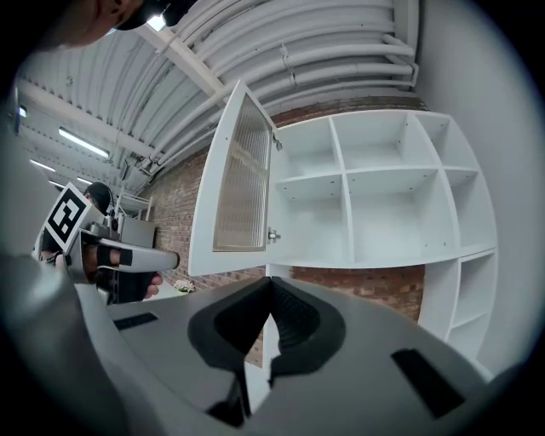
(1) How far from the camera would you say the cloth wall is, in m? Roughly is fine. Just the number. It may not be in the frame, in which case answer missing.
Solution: missing
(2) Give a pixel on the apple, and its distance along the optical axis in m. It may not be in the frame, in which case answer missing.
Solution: missing
